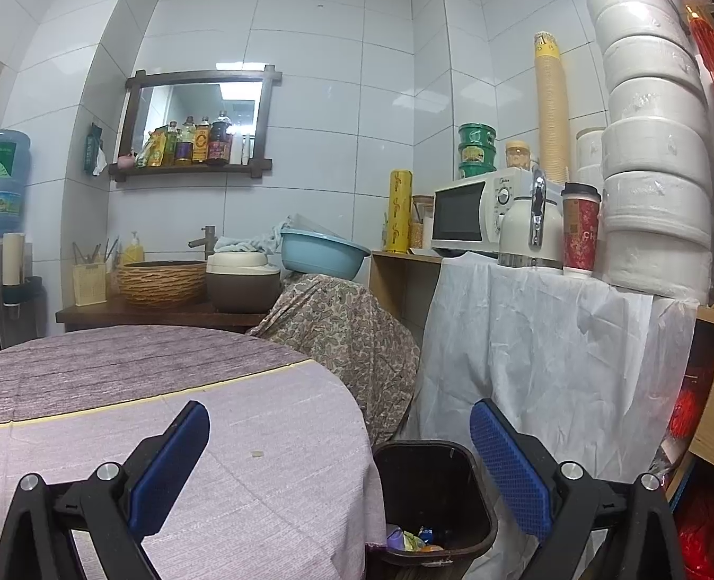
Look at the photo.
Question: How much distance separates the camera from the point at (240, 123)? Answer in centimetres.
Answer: 128.4 centimetres.

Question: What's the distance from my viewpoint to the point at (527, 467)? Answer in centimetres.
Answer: The depth is 6.8 centimetres.

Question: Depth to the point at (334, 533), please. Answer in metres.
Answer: Its depth is about 0.211 metres.

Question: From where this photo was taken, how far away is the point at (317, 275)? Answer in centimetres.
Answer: Somewhere near 106.0 centimetres.

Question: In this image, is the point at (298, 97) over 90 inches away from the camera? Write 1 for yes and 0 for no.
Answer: 0

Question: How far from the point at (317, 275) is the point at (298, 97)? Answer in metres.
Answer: Around 0.924 metres.

